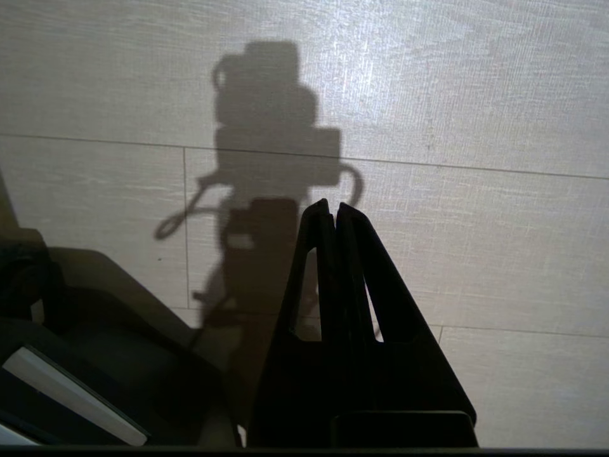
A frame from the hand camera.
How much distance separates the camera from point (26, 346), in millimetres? About 291 mm from the camera.
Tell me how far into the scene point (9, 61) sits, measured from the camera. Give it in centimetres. Depth: 40.6 cm.
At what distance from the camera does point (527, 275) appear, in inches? Around 18.9 in.
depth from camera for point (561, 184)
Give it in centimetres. I'd estimate 44.3 cm.
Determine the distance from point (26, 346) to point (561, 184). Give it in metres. About 0.521 m, straight-line.
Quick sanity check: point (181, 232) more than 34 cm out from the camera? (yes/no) yes
